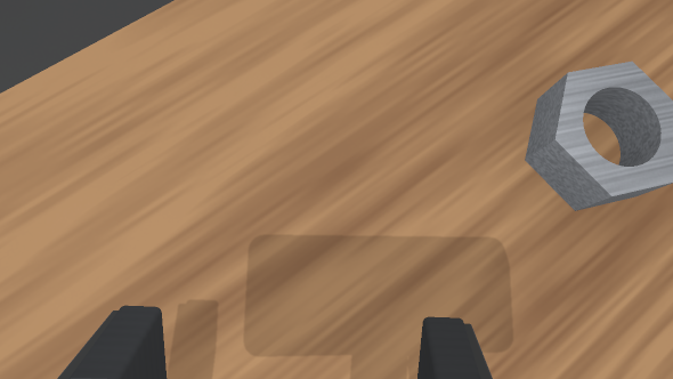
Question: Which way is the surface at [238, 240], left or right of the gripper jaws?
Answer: Left.

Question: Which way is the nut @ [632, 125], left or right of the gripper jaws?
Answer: Right.

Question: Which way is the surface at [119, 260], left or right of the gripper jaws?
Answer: Left.

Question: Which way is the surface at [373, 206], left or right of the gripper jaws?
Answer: Right.

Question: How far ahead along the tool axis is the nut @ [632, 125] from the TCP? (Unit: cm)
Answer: 7.6 centimetres.

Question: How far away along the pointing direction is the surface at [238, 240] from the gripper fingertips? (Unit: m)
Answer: 0.048 metres.

